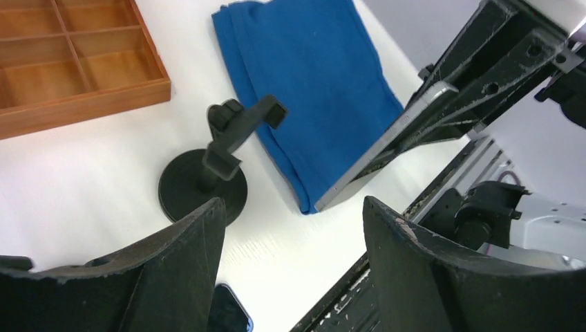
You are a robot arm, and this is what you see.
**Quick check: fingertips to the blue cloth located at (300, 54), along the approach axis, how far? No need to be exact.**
374 mm

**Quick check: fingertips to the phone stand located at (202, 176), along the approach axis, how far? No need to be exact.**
147 mm

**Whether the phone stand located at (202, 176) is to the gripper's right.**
No

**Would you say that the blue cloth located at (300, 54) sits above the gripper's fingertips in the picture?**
Yes

